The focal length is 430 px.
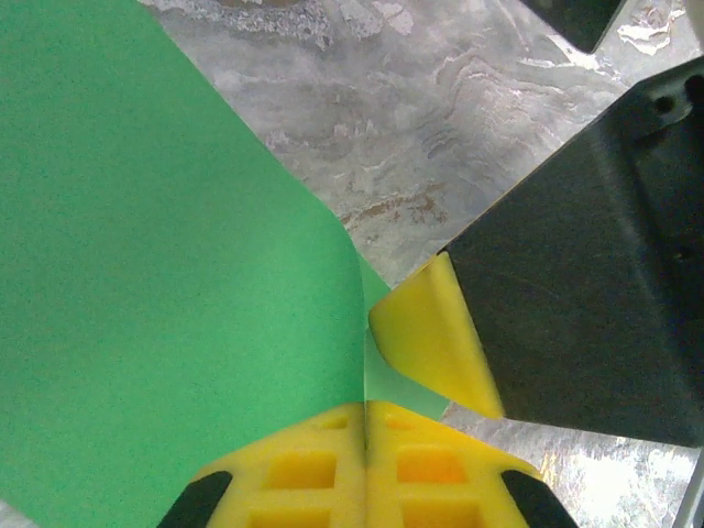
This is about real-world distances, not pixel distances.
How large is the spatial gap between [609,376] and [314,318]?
0.08m

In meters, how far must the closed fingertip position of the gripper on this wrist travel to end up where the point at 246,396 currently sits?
0.04

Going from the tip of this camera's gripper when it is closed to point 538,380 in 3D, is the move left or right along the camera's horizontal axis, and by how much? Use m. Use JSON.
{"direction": "right", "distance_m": 0.032}

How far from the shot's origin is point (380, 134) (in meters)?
0.15

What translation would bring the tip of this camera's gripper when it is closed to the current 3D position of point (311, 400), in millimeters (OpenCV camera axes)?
(-14, 3, 28)

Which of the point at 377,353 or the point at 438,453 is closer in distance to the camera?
the point at 438,453

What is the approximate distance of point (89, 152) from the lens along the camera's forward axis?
103mm

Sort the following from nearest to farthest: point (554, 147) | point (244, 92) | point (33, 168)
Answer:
point (33, 168) → point (244, 92) → point (554, 147)

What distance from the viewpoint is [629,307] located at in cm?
7.1

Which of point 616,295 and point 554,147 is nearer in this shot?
point 616,295

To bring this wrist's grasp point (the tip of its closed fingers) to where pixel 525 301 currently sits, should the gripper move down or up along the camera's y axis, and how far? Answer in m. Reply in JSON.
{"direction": "up", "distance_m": 0.028}

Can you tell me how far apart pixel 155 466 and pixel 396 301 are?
69mm

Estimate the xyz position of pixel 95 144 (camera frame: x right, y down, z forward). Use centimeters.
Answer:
(-6.4, -2.9, 10.4)

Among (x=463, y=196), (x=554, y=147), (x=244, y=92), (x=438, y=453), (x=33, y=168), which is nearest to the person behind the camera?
(x=438, y=453)

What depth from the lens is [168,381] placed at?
10.5 cm

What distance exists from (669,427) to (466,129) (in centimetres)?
12.6

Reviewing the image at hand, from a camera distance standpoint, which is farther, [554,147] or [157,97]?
[554,147]

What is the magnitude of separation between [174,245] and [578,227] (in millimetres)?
92

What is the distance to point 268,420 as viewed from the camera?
0.12m

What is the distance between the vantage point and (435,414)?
0.14 meters

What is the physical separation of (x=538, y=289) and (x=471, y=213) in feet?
0.29

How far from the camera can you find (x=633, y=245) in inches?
2.73

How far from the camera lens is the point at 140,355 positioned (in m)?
0.10

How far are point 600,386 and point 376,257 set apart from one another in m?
0.08

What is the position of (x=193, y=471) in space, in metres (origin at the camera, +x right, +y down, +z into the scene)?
(-0.040, 0.051, 0.105)

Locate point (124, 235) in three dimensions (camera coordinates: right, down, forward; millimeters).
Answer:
(-57, -7, 105)

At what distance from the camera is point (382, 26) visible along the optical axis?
154mm
